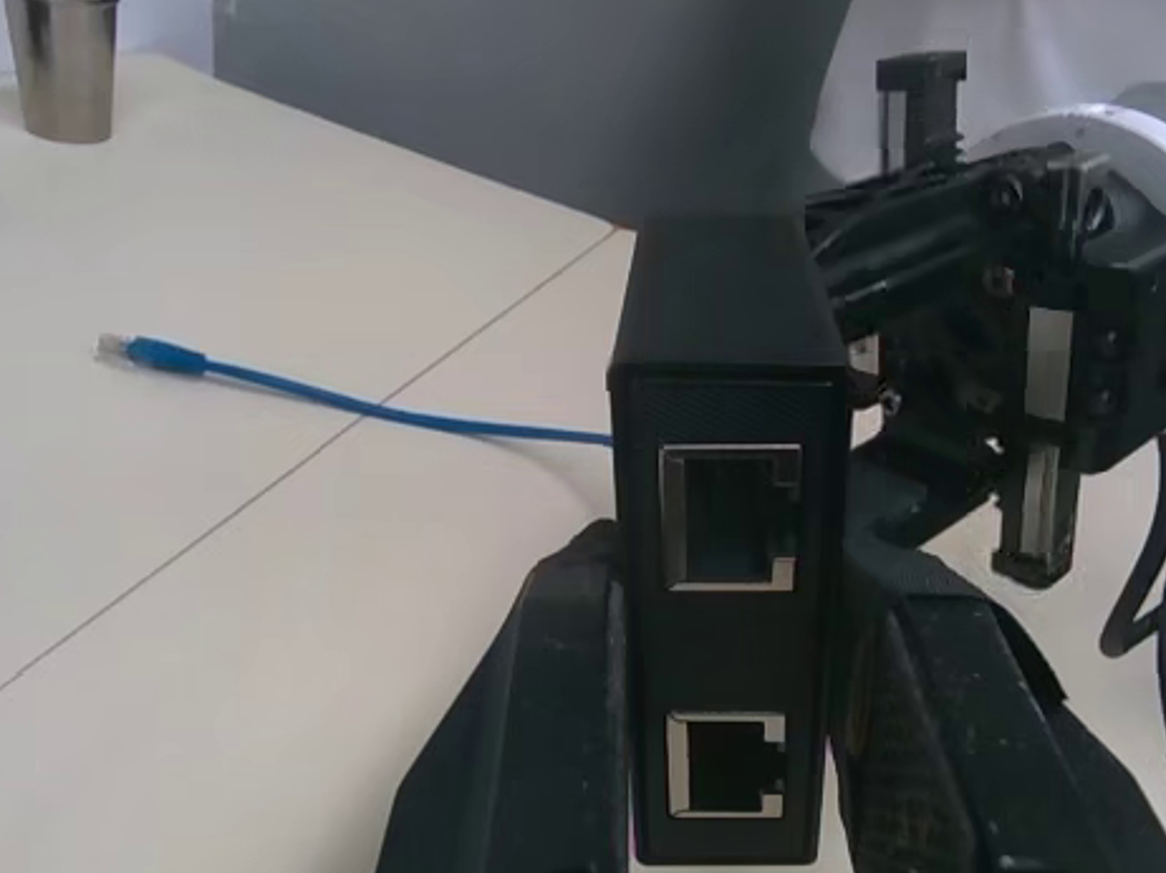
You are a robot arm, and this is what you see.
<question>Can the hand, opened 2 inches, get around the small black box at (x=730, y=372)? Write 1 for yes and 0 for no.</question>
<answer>1</answer>
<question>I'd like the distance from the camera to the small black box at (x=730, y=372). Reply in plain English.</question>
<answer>The estimated depth of the small black box at (x=730, y=372) from the camera is 79 millimeters.</answer>
